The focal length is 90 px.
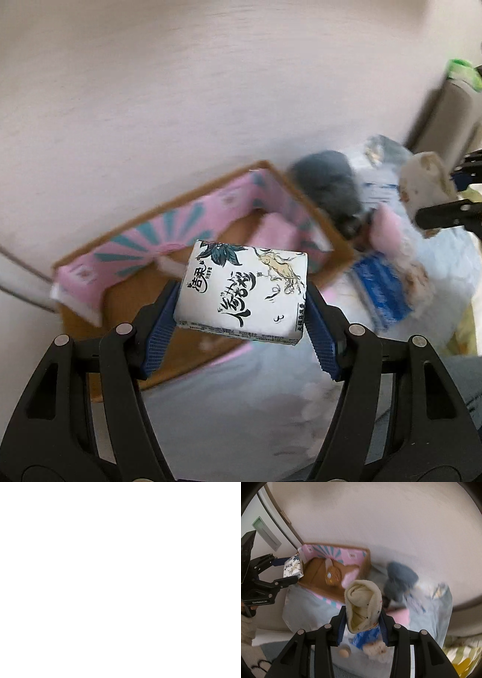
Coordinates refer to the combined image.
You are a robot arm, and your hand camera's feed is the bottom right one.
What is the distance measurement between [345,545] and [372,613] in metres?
0.262

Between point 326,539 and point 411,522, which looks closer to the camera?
point 411,522

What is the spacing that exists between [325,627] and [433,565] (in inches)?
11.01

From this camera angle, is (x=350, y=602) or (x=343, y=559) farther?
(x=343, y=559)

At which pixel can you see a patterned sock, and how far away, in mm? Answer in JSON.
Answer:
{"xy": [376, 649], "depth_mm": 175}

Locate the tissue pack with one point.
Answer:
[293,567]

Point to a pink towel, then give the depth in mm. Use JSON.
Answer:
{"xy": [400, 616], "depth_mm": 207}

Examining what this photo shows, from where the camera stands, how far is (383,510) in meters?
0.140

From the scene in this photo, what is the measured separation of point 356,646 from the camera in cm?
21.3

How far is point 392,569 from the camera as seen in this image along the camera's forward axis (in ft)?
0.846

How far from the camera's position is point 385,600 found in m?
0.262

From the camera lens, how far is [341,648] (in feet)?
0.791

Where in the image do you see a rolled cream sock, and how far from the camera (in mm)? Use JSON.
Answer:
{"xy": [363, 601], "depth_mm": 92}

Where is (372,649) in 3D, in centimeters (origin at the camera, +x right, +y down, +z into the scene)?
(2.8, 15.2, 17.5)

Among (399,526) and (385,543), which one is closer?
(399,526)

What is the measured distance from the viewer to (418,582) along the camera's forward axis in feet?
0.899

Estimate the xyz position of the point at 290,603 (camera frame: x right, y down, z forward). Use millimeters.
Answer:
(-324, 90, 333)

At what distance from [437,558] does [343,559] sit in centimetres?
30.6

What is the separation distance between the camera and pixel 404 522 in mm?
142

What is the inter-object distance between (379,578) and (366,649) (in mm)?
228

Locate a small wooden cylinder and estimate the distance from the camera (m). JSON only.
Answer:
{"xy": [344, 652], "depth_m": 0.208}

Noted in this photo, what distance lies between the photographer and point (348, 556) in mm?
301

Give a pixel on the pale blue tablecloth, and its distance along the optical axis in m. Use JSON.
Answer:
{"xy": [429, 617], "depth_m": 0.226}
